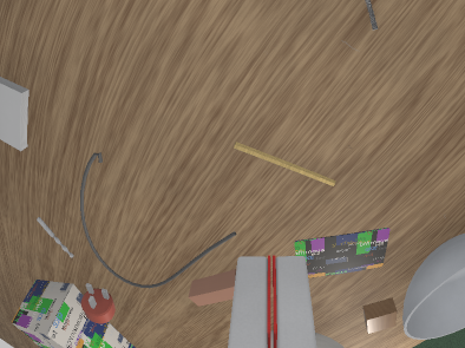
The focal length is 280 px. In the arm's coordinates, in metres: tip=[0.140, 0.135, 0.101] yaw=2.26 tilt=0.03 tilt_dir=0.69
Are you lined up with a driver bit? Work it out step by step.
Driver bit: at (283, 163)
Going straight down, the gripper lands at: (270, 160)
Gap right in the image ≈ 0.009 m
Gap up in the image ≈ -0.003 m
Image right, in the arm's axes = (cos(yaw), sin(yaw)) = (cos(2.26), sin(2.26)) = (-0.636, 0.772)
Image up, in the arm's axes = (-sin(yaw), cos(yaw)) = (-0.772, -0.636)
Move = gap right × image right + gap up × image up = 0.009 × (-0.636, 0.772) + (-0.003) × (-0.772, -0.636) = (-0.003, 0.009) m
New position = tip + move = (0.140, 0.135) + (-0.003, 0.009) = (0.137, 0.144) m
Distance to move = √((-0.003)² + 0.009²) = 0.009 m
Lined up (within 0.02 m)? 0.009 < 0.02, so yes
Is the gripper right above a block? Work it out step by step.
Block: at (213, 288)
Going straight down, the gripper lands at: (270, 160)
Gap right in the image ≈ -0.055 m
Gap up in the image ≈ -0.127 m
Image right, in the arm's axes = (cos(yaw), sin(yaw)) = (cos(2.26), sin(2.26)) = (-0.636, 0.772)
Image up, in the arm's axes = (-sin(yaw), cos(yaw)) = (-0.772, -0.636)
Move = gap right × image right + gap up × image up = -0.055 × (-0.636, 0.772) + (-0.127) × (-0.772, -0.636) = (0.133, 0.038) m
New position = tip + move = (0.140, 0.135) + (0.133, 0.038) = (0.273, 0.173) m
Distance to move = √(0.133² + 0.038²) = 0.138 m
Lined up (within 0.02 m)? 0.138 ≥ 0.02, so no
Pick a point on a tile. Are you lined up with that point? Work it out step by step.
Tile: at (6, 110)
Going straight down, the gripper lands at: (270, 160)
Gap right in the image ≈ -0.220 m
Gap up in the image ≈ 0.058 m
Image right, in the arm's axes = (cos(yaw), sin(yaw)) = (cos(2.26), sin(2.26)) = (-0.636, 0.772)
Image up, in the arm's axes = (-sin(yaw), cos(yaw)) = (-0.772, -0.636)
Move = gap right × image right + gap up × image up = -0.220 × (-0.636, 0.772) + 0.058 × (-0.772, -0.636) = (0.095, -0.207) m
New position = tip + move = (0.140, 0.135) + (0.095, -0.207) = (0.235, -0.072) m
Distance to move = √(0.095² + (-0.207)²) = 0.228 m
Lined up (within 0.02 m)? 0.228 ≥ 0.02, so no
